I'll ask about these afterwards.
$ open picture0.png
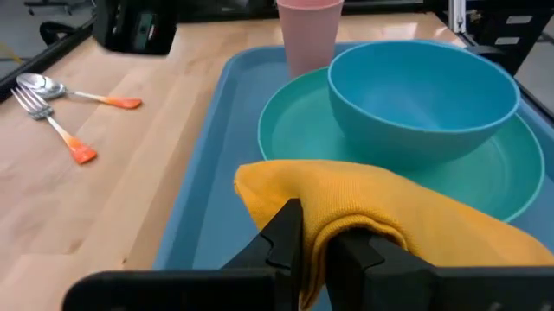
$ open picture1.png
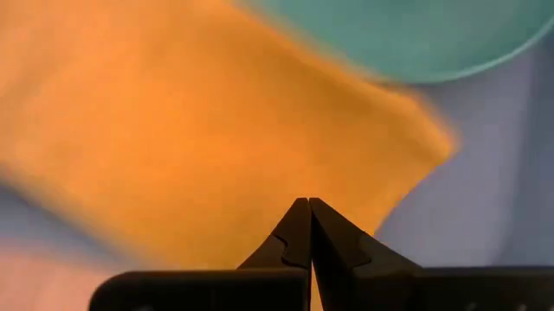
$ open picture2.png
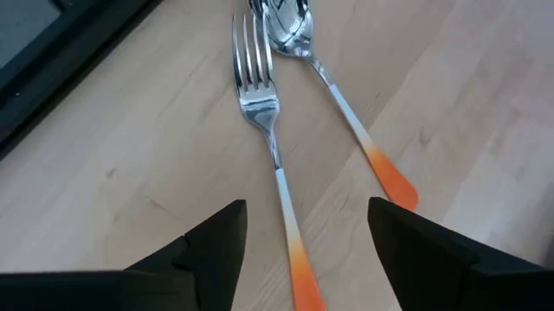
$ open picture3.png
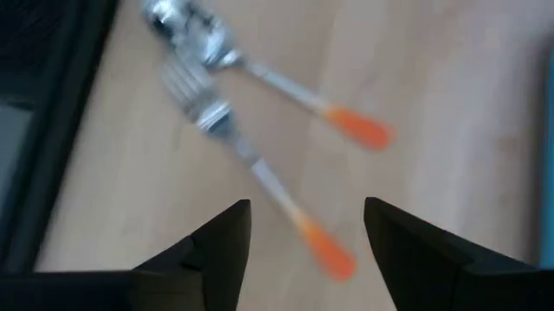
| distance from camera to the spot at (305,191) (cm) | 20.6 |
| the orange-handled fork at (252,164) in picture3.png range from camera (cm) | 20.1 |
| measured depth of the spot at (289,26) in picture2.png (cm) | 16.8 |
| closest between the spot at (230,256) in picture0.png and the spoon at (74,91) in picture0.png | spot at (230,256) in picture0.png |
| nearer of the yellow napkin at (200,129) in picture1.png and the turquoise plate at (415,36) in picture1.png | yellow napkin |
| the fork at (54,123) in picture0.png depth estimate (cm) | 36.1 |
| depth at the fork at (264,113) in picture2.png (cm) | 17.5 |
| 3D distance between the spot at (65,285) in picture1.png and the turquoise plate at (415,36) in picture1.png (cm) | 21.8 |
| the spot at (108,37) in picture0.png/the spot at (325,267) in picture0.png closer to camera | spot at (325,267) in picture0.png |
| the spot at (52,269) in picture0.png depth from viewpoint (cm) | 22.3 |
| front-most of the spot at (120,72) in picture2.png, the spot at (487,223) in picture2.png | spot at (120,72) in picture2.png |
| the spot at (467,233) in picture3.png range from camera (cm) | 22.5 |
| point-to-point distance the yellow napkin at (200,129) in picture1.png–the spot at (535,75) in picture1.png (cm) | 19.4 |
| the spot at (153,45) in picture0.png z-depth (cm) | 21.5 |
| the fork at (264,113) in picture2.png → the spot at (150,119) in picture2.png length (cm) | 6.7 |
